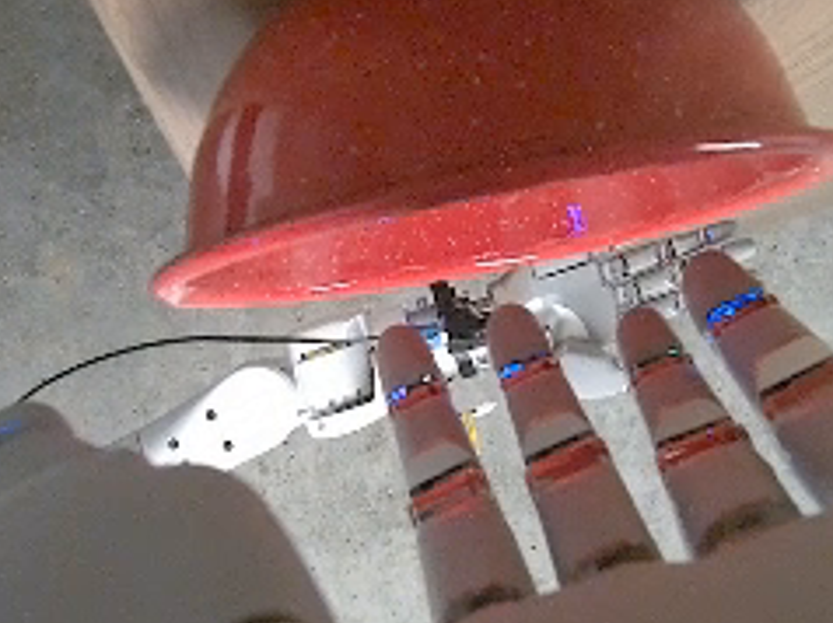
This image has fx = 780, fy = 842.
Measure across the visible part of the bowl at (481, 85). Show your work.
Physical span ≈ 10.8 cm
Edges: (198, 150), (760, 34)
Span in pixels = √((760 − 198)² + (150 − 34)²) = 574 px
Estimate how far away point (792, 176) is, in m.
0.20
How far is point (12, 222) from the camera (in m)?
0.98
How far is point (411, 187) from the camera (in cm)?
11.8
